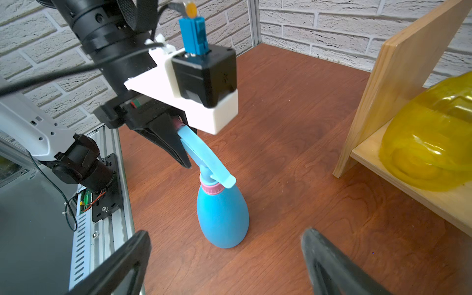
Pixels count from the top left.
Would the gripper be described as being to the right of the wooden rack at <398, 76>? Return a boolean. False
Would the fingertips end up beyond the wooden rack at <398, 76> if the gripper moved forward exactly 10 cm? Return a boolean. False
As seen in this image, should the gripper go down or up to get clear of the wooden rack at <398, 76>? Down
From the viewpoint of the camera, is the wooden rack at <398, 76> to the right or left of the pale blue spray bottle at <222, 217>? Right
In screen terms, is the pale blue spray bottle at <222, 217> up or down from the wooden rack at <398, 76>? Down
